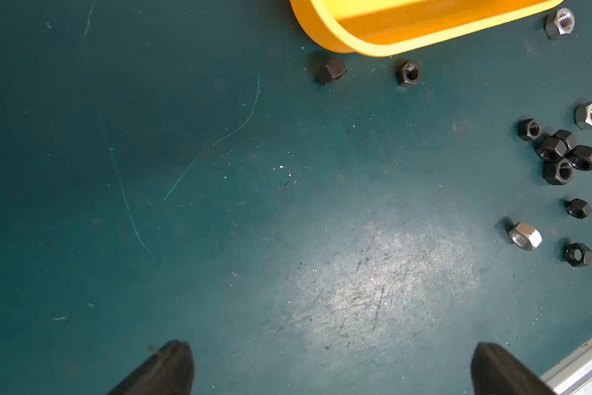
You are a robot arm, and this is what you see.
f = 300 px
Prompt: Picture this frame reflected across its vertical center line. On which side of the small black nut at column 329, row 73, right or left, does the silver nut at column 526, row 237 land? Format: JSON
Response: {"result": "left"}

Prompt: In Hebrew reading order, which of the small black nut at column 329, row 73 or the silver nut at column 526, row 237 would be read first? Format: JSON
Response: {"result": "the silver nut"}

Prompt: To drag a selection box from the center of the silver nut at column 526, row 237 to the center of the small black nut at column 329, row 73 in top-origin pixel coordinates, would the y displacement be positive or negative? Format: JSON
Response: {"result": "negative"}

